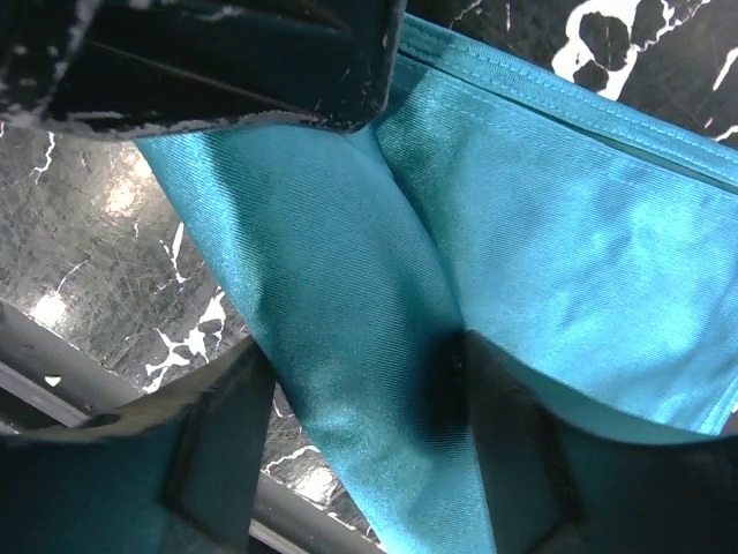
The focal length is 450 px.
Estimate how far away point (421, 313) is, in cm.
12.6
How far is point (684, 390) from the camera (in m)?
0.162
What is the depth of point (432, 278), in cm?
13.0
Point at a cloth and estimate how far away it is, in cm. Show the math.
Location: (516, 208)
Opposite edges: (276, 367), (704, 139)
Apparent size = √((704 − 276)² + (367 − 139)²) = 485 px
Actual size ≈ 13.8 cm
Distance = focal length × actual size ÷ apparent size = 450 × 13.8 ÷ 485 = 12.8 cm
